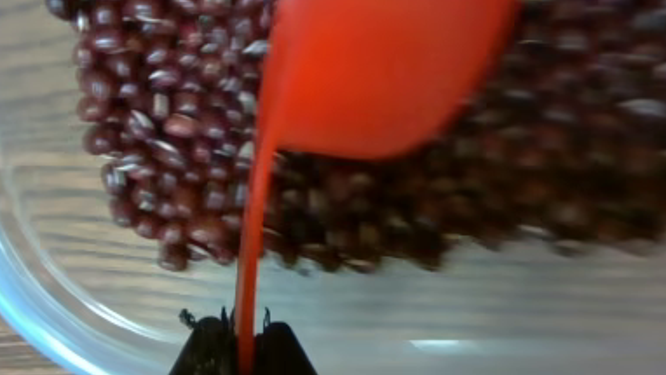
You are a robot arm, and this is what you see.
> From the camera's point of view, which is nearer: the spot at pixel (489, 224) or the spot at pixel (163, 342)?
The spot at pixel (489, 224)
> How far is the spot at pixel (489, 224) to the spot at pixel (431, 292)?
Around 6.1 centimeters
> camera to the spot at pixel (89, 288) distance pls
Around 19.1 centimeters
> From the spot at pixel (89, 288), how far is the spot at pixel (168, 44)?
Around 11.1 centimeters
> Give the depth of the spot at pixel (168, 44) relative to the camera.
Around 11.7 centimeters
> Judging from the image, how far is the spot at pixel (565, 197) from the spot at pixel (163, 342)?
Around 14.2 centimeters
> Estimate the distance between the camera and the spot at pixel (58, 95).
Around 16.2 centimeters
> Please determine whether the spot at pixel (565, 197) is closer to the camera than the spot at pixel (431, 292).
Yes
